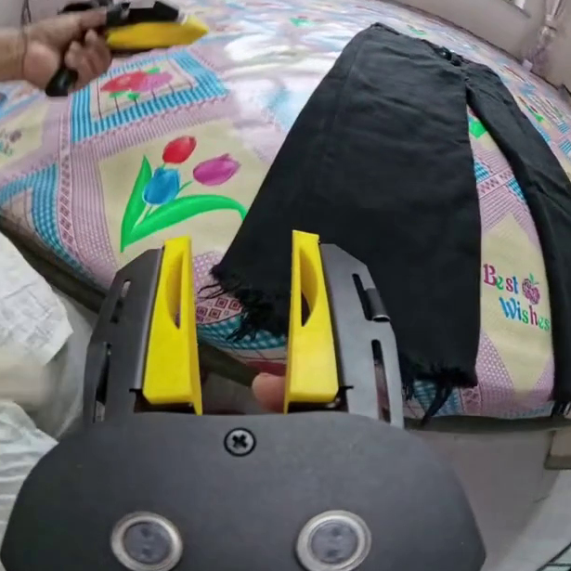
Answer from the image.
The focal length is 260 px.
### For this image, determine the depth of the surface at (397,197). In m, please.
0.218

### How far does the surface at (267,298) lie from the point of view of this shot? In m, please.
0.175

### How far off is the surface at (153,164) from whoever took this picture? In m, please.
0.204

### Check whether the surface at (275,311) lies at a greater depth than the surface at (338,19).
No.

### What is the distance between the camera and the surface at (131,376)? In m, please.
0.061

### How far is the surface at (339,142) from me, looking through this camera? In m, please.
0.237

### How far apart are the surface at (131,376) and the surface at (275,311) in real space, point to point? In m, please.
0.117

